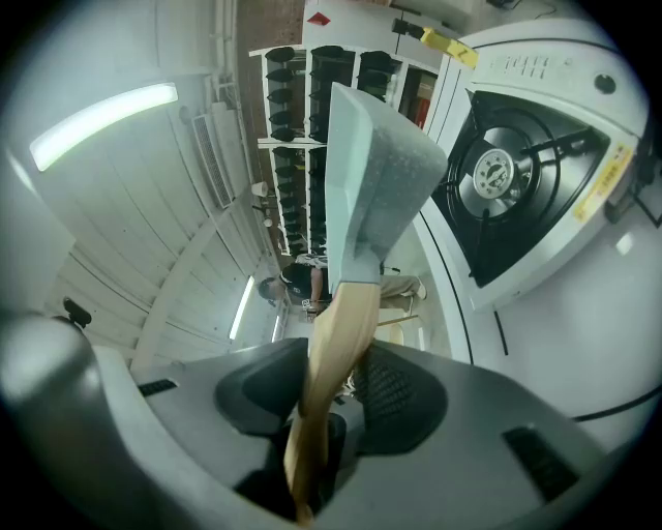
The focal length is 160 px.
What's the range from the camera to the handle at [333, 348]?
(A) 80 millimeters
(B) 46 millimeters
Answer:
(A)
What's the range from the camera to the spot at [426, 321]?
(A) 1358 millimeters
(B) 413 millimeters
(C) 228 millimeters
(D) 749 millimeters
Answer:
(A)
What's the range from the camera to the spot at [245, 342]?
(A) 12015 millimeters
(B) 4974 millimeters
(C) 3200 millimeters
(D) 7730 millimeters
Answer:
(C)
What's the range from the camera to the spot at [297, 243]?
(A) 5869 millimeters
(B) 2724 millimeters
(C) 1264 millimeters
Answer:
(B)
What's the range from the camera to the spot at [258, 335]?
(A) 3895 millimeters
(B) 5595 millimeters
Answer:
(A)
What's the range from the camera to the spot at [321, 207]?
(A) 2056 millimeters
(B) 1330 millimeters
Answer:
(A)
